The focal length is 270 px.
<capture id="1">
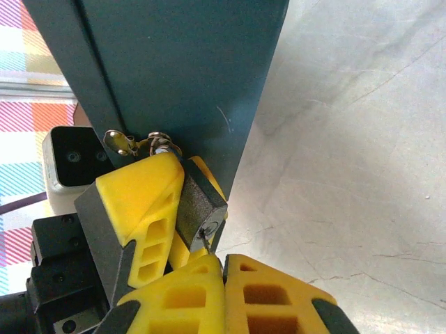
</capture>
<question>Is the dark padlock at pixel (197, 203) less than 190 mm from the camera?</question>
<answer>yes</answer>
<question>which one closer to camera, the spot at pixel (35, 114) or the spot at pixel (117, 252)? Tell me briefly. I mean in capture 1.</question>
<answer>The spot at pixel (117, 252), by the look of it.</answer>
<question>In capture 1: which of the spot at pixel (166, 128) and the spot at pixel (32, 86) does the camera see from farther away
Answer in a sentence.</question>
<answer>I'd go with the spot at pixel (32, 86).</answer>
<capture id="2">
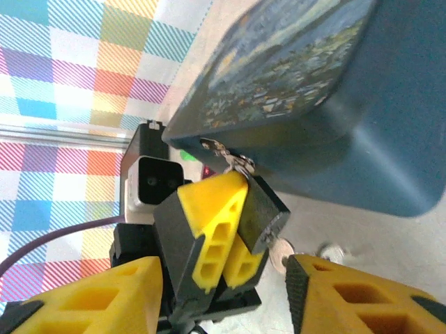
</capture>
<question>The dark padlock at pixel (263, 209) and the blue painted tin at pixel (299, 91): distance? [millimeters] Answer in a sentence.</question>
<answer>It's about 64 mm.</answer>
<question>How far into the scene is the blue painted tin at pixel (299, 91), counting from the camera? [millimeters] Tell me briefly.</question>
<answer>89 mm or so.</answer>
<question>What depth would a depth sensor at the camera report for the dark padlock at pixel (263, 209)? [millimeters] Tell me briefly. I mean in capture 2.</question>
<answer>Close to 134 mm.</answer>
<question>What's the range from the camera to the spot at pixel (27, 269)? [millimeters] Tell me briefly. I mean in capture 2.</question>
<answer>Approximately 723 mm.</answer>
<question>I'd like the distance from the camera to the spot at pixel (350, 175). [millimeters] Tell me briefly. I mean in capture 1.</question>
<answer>Depth: 179 mm.</answer>
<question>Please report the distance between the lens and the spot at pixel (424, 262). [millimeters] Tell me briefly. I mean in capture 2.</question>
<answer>About 156 mm.</answer>
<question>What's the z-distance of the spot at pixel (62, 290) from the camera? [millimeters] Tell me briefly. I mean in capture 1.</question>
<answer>Close to 135 mm.</answer>
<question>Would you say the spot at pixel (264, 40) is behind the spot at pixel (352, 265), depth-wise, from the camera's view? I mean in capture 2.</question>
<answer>no</answer>
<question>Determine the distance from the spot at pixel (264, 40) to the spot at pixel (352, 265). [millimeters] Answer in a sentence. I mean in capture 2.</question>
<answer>The distance is about 165 mm.</answer>
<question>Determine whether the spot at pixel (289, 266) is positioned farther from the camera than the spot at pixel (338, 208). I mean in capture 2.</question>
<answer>no</answer>
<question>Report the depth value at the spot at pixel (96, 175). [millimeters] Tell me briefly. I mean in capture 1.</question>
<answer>Around 184 mm.</answer>
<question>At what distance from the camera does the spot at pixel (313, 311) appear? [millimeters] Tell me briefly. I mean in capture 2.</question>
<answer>Depth: 68 mm.</answer>
